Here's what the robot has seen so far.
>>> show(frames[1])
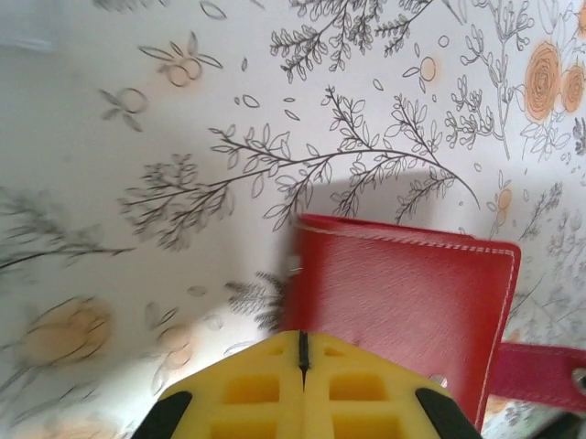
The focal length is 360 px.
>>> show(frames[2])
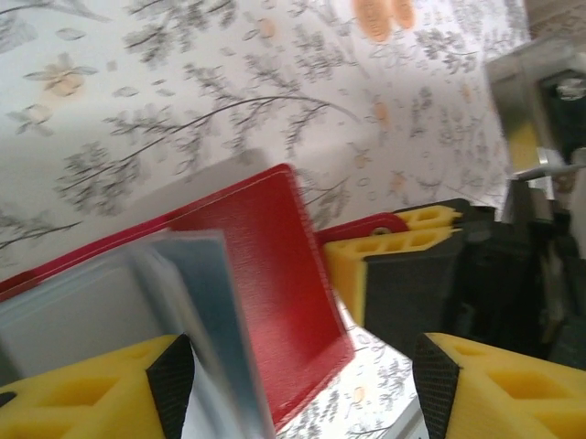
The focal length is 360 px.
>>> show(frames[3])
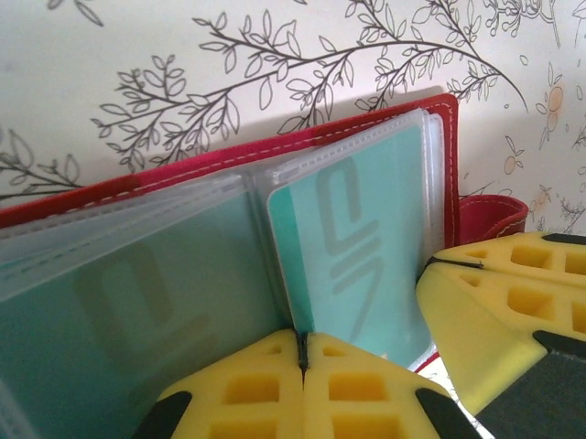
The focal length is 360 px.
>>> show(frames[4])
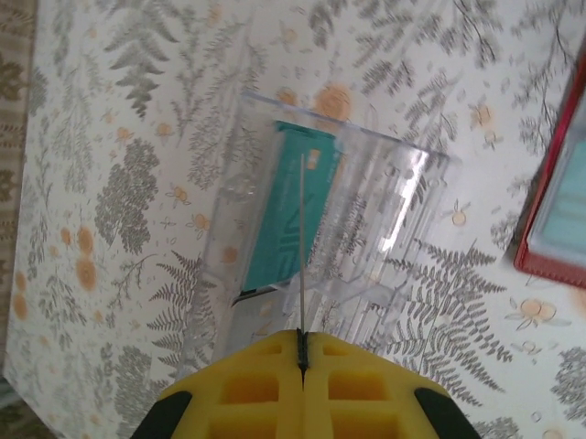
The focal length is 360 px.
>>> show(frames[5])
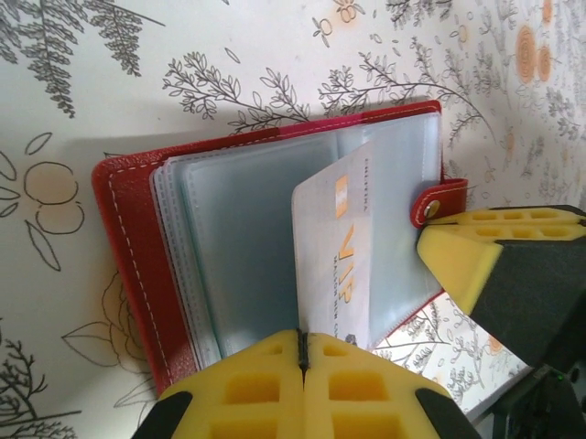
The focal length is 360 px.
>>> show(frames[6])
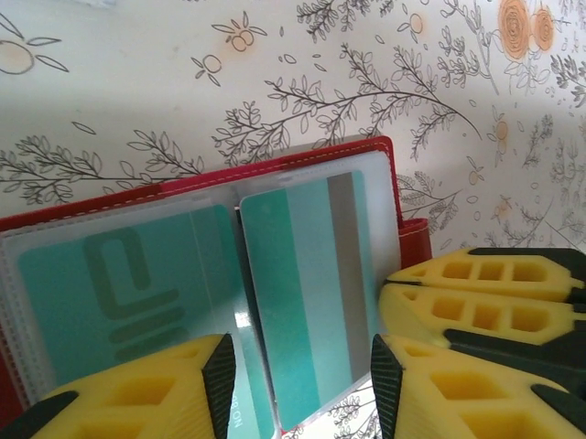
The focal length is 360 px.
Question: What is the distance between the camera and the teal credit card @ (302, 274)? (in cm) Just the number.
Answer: 12.6

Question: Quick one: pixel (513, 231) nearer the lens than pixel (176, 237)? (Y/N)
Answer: N

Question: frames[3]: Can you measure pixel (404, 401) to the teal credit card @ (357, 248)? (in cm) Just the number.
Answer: 4.3

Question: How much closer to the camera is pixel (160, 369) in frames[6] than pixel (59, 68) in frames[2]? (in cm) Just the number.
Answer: 4.4

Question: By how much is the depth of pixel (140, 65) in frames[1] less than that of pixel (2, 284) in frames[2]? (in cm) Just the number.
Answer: 2.1

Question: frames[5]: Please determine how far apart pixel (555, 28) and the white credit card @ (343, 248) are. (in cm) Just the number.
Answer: 31.4

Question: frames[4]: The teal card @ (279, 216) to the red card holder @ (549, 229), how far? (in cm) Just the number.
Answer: 14.9

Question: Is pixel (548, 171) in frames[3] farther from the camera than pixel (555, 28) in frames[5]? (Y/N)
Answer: N

